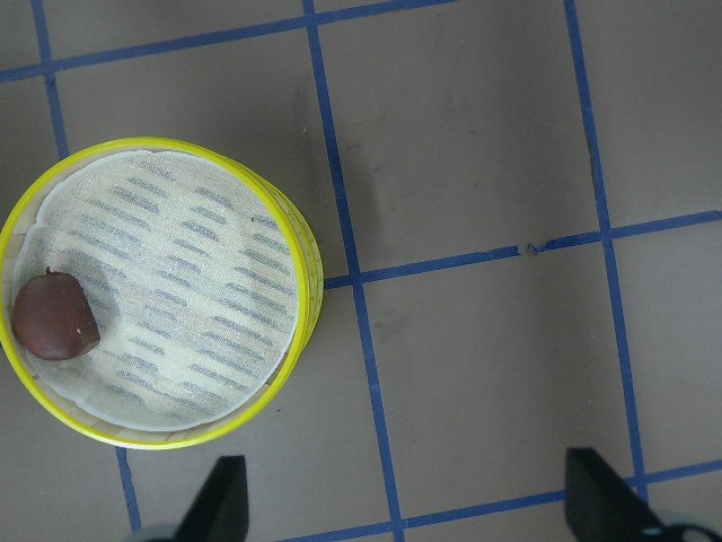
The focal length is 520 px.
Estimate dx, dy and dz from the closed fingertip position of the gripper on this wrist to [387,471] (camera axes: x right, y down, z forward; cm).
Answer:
(0.8, 13.3, 33.4)

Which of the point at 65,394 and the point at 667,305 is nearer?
the point at 65,394

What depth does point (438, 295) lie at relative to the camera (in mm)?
486

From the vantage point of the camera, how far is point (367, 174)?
0.479m

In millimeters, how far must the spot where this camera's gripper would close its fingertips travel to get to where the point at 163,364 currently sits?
292

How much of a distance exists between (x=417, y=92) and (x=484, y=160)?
88mm

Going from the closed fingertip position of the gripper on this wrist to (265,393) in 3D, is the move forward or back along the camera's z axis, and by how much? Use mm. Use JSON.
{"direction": "forward", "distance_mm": 204}

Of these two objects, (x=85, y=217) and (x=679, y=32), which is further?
(x=679, y=32)

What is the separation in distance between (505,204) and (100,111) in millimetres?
379

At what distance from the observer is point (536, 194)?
483 millimetres

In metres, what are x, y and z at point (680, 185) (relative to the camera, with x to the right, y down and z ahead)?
(0.292, -0.076, 0.485)

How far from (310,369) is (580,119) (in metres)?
0.341

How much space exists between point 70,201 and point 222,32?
0.206m

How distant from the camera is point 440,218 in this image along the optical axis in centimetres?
48.2

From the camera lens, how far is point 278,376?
365mm

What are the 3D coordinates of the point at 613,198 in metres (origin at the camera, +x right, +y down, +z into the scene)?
(0.228, -0.064, 0.484)

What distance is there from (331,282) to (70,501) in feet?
1.058

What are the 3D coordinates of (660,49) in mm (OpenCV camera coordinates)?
(270, -201, 478)

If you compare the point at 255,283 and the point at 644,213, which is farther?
the point at 644,213

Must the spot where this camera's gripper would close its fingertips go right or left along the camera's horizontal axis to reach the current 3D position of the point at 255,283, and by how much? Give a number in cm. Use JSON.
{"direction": "left", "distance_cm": 9.6}

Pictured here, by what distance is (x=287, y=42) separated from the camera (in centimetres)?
47.1

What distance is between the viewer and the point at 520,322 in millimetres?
489

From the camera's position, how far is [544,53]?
0.476 metres

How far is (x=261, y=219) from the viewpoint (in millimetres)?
391

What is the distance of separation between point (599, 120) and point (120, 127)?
1.439ft
